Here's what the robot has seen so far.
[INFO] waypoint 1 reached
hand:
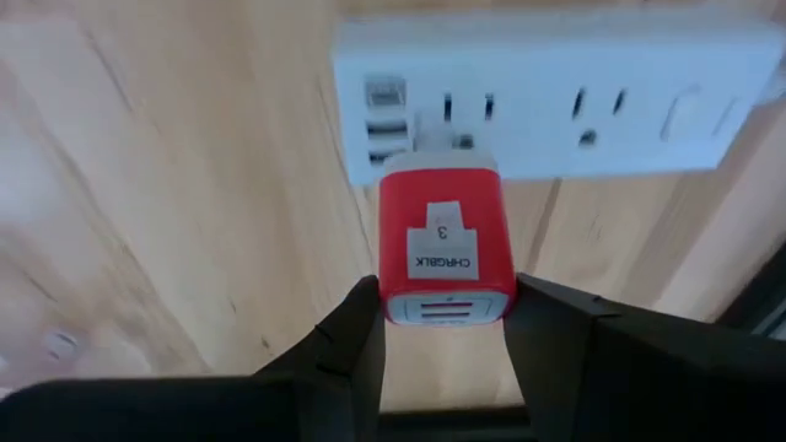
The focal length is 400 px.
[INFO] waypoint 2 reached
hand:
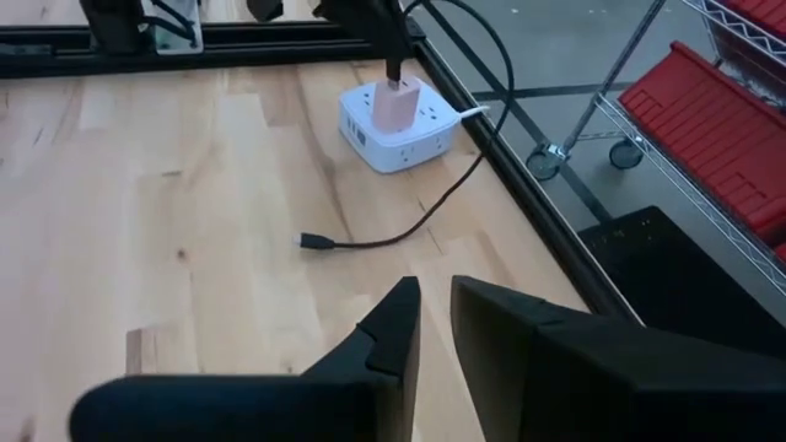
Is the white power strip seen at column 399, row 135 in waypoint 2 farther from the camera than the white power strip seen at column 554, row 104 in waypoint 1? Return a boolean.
True
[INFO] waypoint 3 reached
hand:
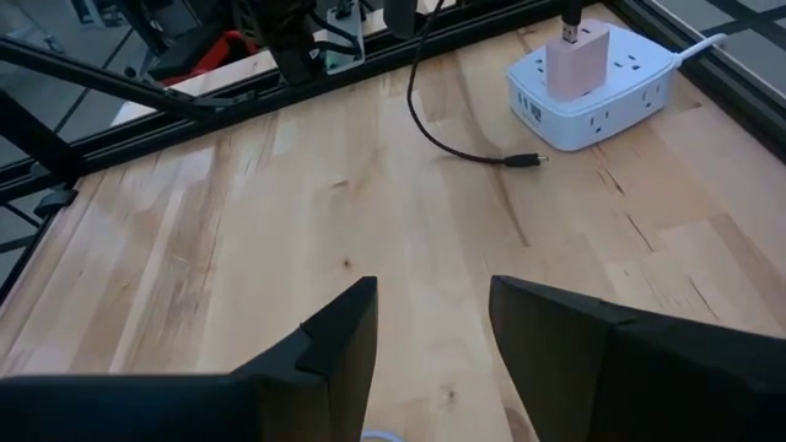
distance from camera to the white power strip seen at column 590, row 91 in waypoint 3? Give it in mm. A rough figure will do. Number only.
311
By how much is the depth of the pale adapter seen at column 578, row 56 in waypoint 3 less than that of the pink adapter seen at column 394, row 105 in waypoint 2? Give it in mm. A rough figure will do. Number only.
88
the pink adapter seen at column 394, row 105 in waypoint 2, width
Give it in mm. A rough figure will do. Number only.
43
